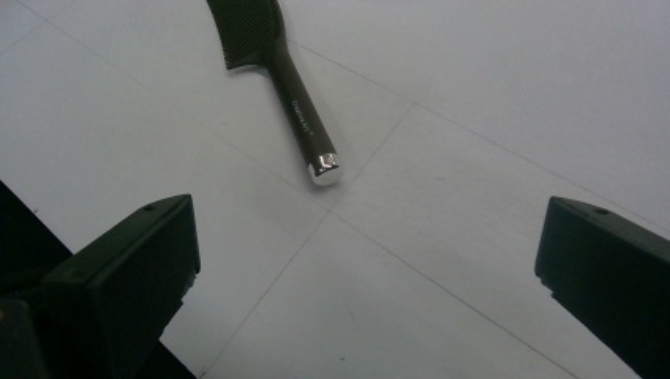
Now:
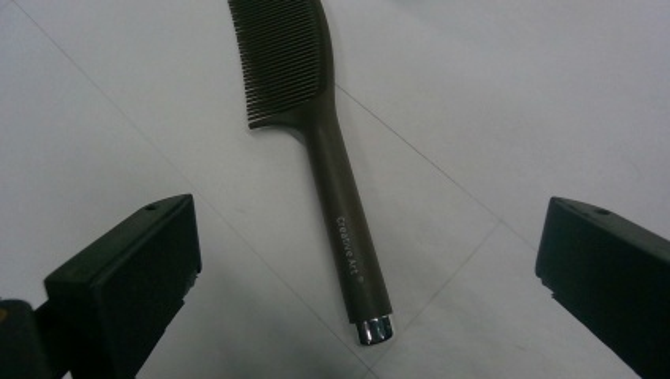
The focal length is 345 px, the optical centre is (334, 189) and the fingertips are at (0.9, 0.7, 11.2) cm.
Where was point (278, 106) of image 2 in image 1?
[247, 53]
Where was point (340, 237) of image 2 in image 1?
[295, 113]
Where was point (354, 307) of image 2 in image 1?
[310, 150]
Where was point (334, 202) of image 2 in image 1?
[289, 95]
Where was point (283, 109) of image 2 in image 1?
[250, 54]
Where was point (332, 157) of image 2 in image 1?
[286, 72]
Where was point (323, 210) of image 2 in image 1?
[283, 107]
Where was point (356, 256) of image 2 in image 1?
[307, 121]
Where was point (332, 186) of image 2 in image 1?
[288, 87]
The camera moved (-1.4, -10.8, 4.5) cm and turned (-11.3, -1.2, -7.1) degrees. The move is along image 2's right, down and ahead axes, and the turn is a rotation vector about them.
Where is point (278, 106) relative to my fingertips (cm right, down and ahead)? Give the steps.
Same point in image 1: (247, 53)
Lens distortion: small
Corrected for the turn = (247, 53) rotated by (11.3, 1.2, 7.1) degrees = (269, -43)
Disparity in y = -43 − 106 = -149 px
Pixels from centre = -43 − 189 = -232 px
Depth = (focal length × move down − pixels from centre × move ahead) / disparity = (345 × (-10.8) − (-232) × 4.5) / (-149) = (-3726 − (-1044)) / (-149) = -2682 / (-149) = 18.0 cm
Right of the camera = (x − centre x) × depth / focal length = (278 − 334) × 18.0 / 345 = -2.9 cm
Down from the camera = (y − centre y) × depth / focal length = (106 − 189) × 18.0 / 345 = -4.3 cm
From the fingertips = (right, down, depth) − fingertips = (-2.9, -4.3, 18.0) − (0.9, 0.7, 11.2) = (-3.8, -5.0, 6.8) cm
Is that point where the fingertips would close? no
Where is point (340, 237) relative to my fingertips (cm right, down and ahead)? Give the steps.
Same point in image 1: (295, 113)
Lens distortion: small
Corrected for the turn = (295, 113) rotated by (11.3, 1.2, 7.1) degrees = (315, 34)
Disparity in y = 34 − 237 = -203 px
Pixels from centre = 34 − 189 = -155 px
Depth = (focal length × move down − pixels from centre × move ahead) / disparity = (345 × (-10.8) − (-155) × 4.5) / (-203) = (-3726 − (-697.5)) / (-203) = -3028.5 / (-203) = 14.9 cm
Right of the camera = (x − centre x) × depth / focal length = (340 − 334) × 14.9 / 345 = 0.3 cm
Down from the camera = (y − centre y) × depth / focal length = (237 − 189) × 14.9 / 345 = 2.1 cm
From the fingertips = (right, down, depth) − fingertips = (0.3, 2.1, 14.9) − (0.9, 0.7, 11.2) = (-0.6, 1.4, 3.7) cm
Is that point where the fingertips would close? no
